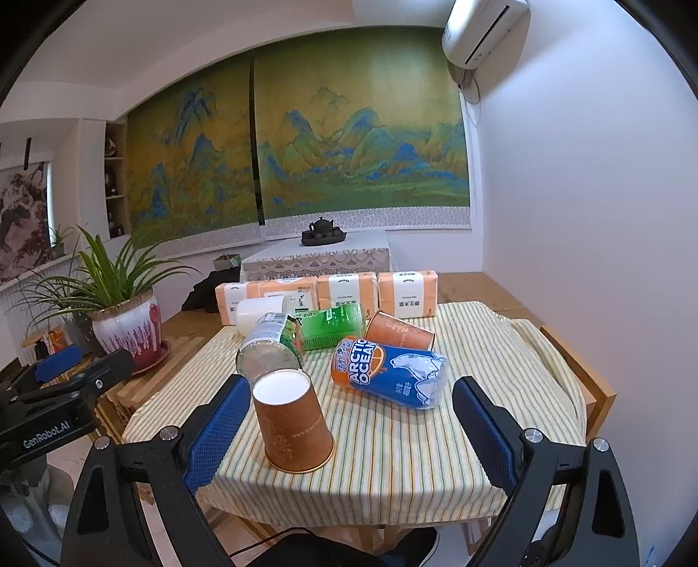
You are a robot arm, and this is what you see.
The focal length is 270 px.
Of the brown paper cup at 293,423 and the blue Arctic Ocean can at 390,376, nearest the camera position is the brown paper cup.
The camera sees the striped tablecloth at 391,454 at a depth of 23.1 cm.
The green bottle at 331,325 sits 40.6 cm from the camera.
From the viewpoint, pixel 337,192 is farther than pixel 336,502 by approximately 153.6 cm.
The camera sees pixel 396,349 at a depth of 29.3 cm.
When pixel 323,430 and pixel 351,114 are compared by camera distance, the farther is pixel 351,114.
